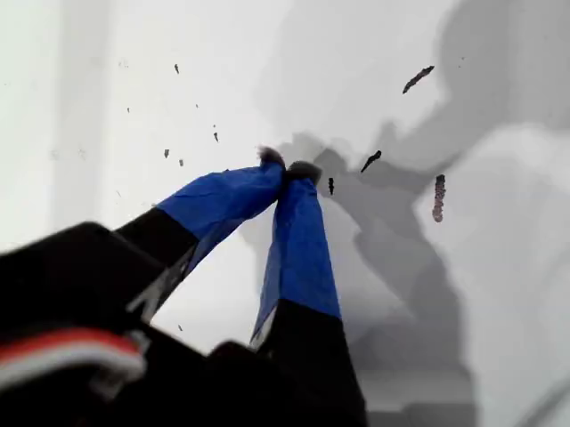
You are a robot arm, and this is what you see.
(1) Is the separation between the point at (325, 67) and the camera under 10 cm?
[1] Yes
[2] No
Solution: [2] No
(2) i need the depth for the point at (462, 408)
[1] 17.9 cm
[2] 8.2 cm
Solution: [1] 17.9 cm
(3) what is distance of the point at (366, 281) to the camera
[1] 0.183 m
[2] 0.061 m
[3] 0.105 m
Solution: [1] 0.183 m
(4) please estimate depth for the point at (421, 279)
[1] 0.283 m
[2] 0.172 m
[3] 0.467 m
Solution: [2] 0.172 m
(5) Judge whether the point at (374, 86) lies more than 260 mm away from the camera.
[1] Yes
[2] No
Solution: [2] No
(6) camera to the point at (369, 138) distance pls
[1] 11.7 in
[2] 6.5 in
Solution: [2] 6.5 in
